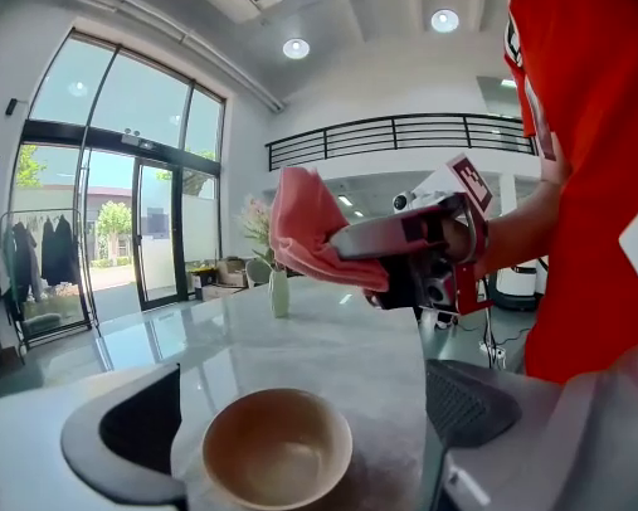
Relative to the camera, the surface at x=229, y=247 sits at a depth of 3.86m.
The surface at x=295, y=295 has a depth from the camera of 0.78m.
Seen from the camera, of the surface at x=180, y=200 and the surface at x=228, y=217 the further one is the surface at x=228, y=217.
The camera is separated from the surface at x=234, y=287 by 3.09m.
The surface at x=398, y=350 sits 0.34m from the camera.
A string stretched from the surface at x=234, y=287 to the surface at x=408, y=126 would measure 4.91m.
Measured in 3D, the distance from the surface at x=398, y=350 to the surface at x=295, y=295 is 0.52m.
